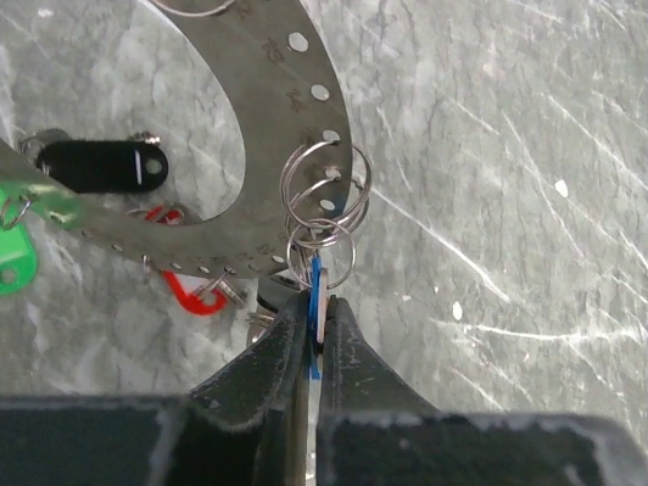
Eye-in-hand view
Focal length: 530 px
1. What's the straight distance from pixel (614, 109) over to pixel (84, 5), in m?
0.311
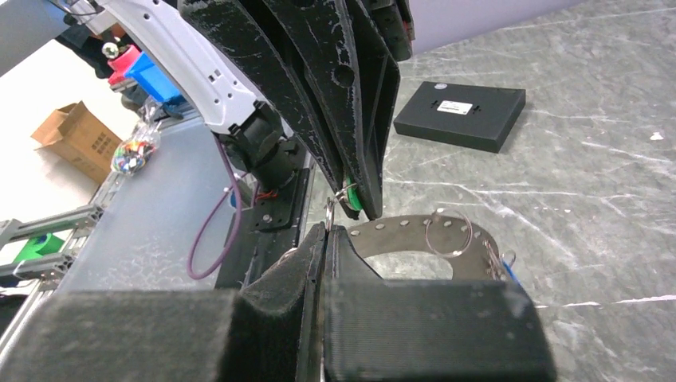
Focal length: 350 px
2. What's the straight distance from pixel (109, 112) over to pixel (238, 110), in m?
2.790
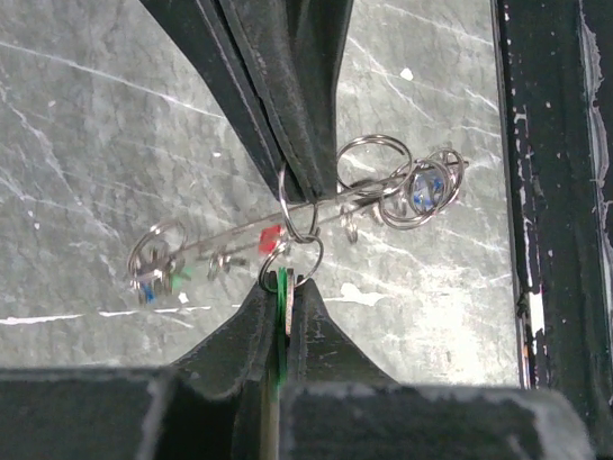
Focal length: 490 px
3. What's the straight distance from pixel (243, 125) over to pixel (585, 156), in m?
0.363
